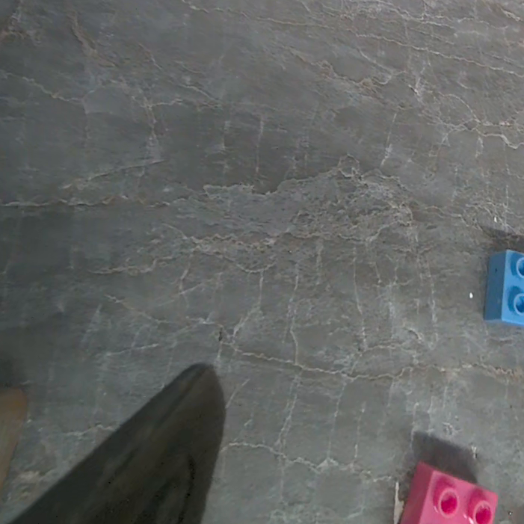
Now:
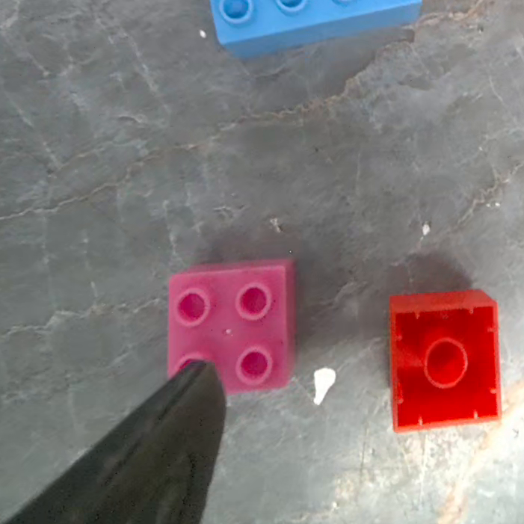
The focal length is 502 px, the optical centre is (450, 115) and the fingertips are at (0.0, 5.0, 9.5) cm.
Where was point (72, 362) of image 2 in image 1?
[323, 503]
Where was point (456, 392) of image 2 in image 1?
out of view
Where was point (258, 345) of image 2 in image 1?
out of view
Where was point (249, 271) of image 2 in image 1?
[480, 490]
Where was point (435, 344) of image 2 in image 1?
out of view
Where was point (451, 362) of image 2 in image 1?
out of view
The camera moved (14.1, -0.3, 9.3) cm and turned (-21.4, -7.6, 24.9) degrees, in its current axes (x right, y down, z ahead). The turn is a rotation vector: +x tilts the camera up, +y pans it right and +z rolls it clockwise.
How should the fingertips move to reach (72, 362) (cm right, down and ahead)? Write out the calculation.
Match in image 1: (323, 503)
Lens distortion: small
With the camera's turn undone = (323, 503) rotated by (21.4, 7.6, -24.9) degrees = (513, 265)
Disparity in x = 513 - 72 = 441 px
Pixels from centre = 513 - 450 = 63 px
Depth = (focal length * move right - pixels from centre * move ahead) / disparity = (502 * 14.1 - 63 * 9.3) / 441 = (7078.2 - 585.9) / 441 = 6492.3 / 441 = 14.7 cm
Right of the camera ~ -11.1 cm
Down from the camera ~ 6.8 cm
Offset = (right, down, depth) - fingertips = (-11.1, 6.8, 14.7) - (0.0, 5.0, 9.5) = (-11.1, 1.8, 5.2) cm
If I closed now, would that point be between the fingertips? no
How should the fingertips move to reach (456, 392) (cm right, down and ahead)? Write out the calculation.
Match in image 1: out of view, so can't triangulate
Depth by eye ~ 14.9 cm
Right of the camera ~ 0.2 cm
Down from the camera ~ 7.7 cm
Offset = (right, down, depth) - fingertips = (0.2, 7.7, 14.9) - (0.0, 5.0, 9.5) = (0.2, 2.7, 5.4) cm
If I closed now, would that point be between the fingertips? no
